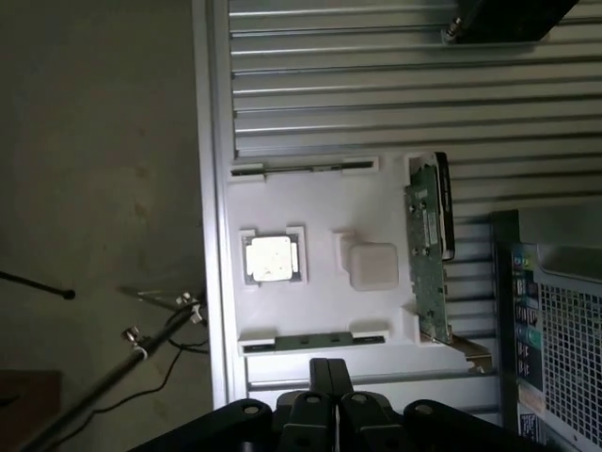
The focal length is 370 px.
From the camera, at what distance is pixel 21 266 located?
124.1 centimetres

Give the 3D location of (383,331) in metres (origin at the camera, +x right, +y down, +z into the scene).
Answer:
(0.079, 0.097, 0.352)

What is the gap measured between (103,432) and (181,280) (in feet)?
1.911

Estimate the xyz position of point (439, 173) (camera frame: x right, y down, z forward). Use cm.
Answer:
(11.4, -4.6, 30.1)

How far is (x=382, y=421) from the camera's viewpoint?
94mm

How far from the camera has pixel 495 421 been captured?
0.379 m

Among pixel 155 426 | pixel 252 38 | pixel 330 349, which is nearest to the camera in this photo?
pixel 330 349

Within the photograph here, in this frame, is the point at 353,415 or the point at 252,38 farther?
the point at 252,38

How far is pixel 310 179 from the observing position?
14.61 inches

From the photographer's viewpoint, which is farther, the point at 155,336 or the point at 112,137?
the point at 112,137

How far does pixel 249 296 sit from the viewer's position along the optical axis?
37.1 centimetres

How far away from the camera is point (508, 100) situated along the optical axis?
1.252 feet

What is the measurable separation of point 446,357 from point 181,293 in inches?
39.81

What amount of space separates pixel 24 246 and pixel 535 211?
147.1 centimetres

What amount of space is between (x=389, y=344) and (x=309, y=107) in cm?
25.4

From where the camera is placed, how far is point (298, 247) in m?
0.361

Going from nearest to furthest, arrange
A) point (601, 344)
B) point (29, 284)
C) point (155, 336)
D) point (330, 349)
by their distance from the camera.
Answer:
point (601, 344)
point (330, 349)
point (155, 336)
point (29, 284)

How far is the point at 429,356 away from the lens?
37.9 centimetres

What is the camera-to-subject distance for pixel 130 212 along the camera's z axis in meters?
1.239

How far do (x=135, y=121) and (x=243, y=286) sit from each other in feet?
3.589

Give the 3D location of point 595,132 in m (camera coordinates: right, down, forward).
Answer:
(0.309, -0.102, 0.382)

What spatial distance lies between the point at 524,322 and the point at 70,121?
142.3cm

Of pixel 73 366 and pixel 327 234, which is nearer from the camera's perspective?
pixel 327 234
